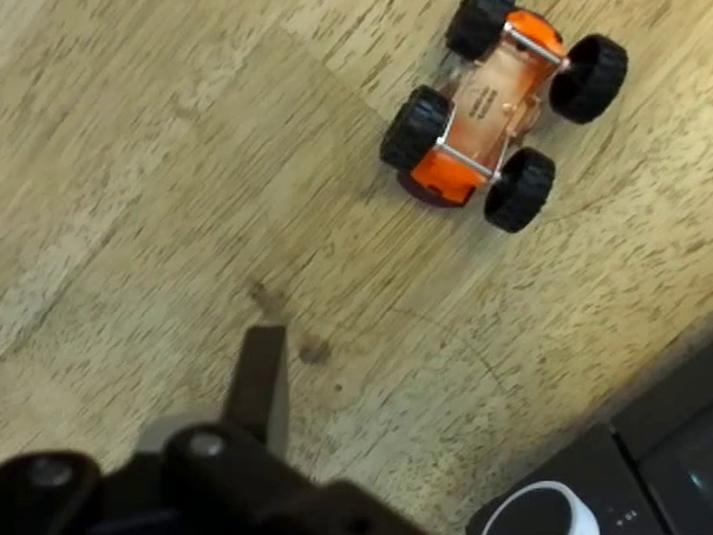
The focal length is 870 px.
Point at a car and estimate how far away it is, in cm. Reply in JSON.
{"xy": [457, 152], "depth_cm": 28.7}
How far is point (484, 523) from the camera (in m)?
0.343
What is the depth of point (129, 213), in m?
0.328
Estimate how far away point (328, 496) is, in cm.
9.5
